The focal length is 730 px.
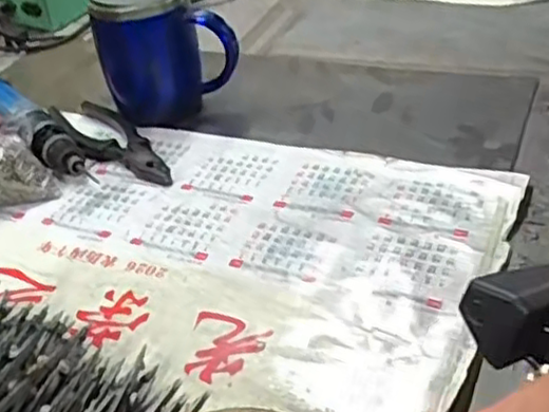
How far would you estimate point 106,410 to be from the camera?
37.6cm

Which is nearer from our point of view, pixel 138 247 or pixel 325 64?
pixel 138 247

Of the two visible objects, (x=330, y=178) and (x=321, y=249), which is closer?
(x=321, y=249)

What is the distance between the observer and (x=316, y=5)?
0.833 metres

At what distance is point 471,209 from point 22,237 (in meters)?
0.323

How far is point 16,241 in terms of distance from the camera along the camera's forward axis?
532 millimetres

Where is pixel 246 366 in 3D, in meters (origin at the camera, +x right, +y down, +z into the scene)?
(-0.016, 0.091, 0.411)

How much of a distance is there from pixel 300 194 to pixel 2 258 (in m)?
0.218

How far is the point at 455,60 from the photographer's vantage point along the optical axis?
0.689m

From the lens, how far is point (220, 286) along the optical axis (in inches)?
18.43

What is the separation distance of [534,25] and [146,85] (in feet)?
1.323

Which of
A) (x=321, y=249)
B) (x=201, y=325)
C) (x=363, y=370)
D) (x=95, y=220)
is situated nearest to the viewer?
(x=363, y=370)

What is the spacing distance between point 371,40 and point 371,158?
23.3cm

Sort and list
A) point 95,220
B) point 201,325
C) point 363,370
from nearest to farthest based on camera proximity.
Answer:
point 363,370 → point 201,325 → point 95,220

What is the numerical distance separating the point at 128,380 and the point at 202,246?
0.133m

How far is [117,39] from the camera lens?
2.005 ft

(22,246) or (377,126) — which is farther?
(377,126)

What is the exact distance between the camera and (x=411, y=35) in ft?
2.453

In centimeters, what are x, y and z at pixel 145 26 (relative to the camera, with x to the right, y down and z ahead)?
(-10.5, -14.6, 59.3)

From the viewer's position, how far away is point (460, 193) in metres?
0.512

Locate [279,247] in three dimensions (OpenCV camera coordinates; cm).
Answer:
(0.3, 2.8, 49.3)

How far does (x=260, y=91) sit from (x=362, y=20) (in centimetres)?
18.9

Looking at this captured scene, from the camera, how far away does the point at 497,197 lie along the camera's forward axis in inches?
19.62
